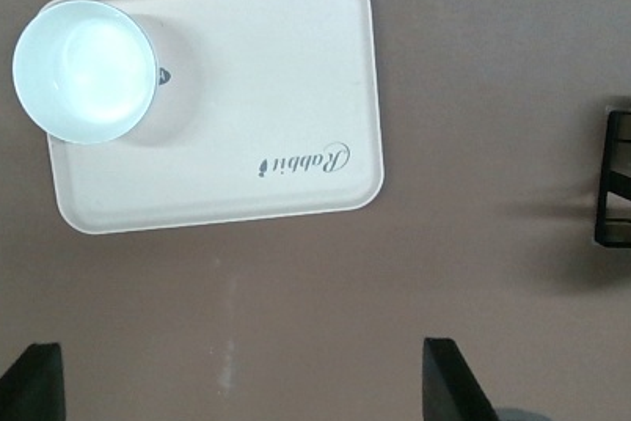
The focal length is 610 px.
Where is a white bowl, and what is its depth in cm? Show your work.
Location: (85, 63)
Edge pixels: (85, 0), (85, 143)
Apparent size = 143 - 0 = 143 px
Actual size ≈ 12.1 cm
Depth = focal length × actual size / apparent size = 610 × 12.1 / 143 = 51.6 cm
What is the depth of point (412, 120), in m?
0.569
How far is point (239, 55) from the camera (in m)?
0.558
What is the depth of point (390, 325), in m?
0.594
